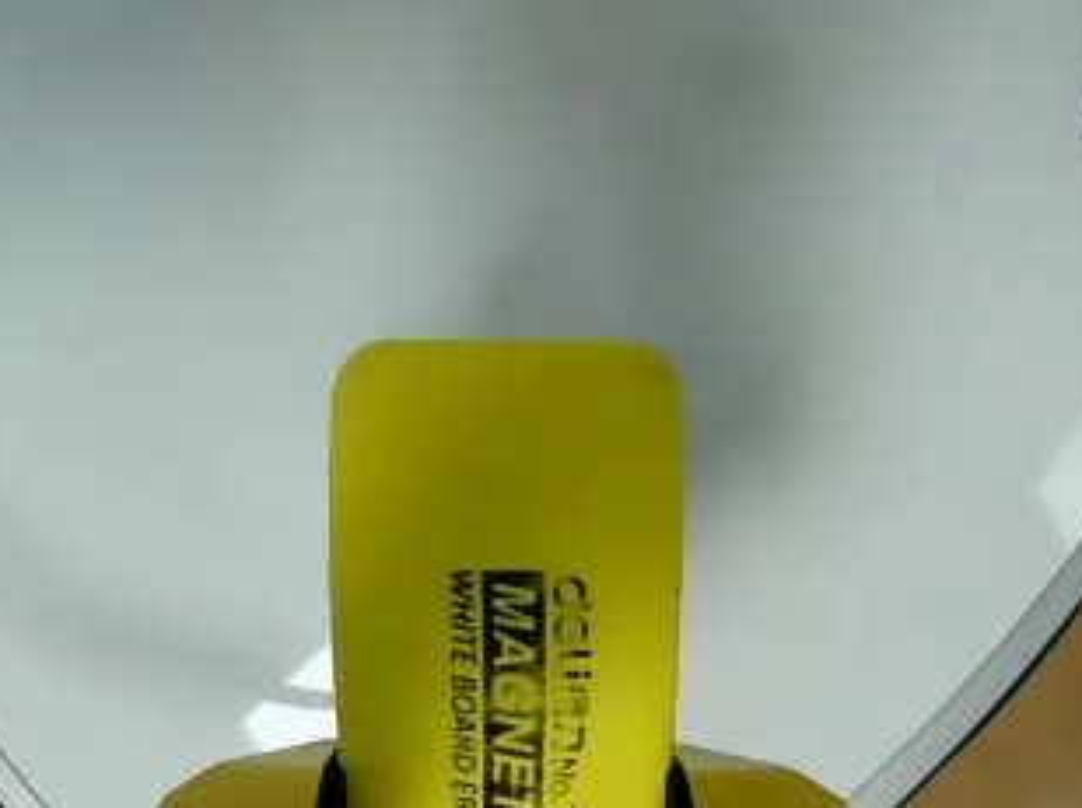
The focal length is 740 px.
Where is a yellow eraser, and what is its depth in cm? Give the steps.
Location: (505, 473)
Endpoints: (337, 682), (674, 682)
Apparent size = 674 − 337 = 337 px
Actual size ≈ 4.5 cm
Depth = focal length × actual size ÷ apparent size = 740 × 4.5 ÷ 337 = 9.9 cm
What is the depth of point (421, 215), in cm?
19.4
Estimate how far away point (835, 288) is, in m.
0.197
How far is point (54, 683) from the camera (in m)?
0.190
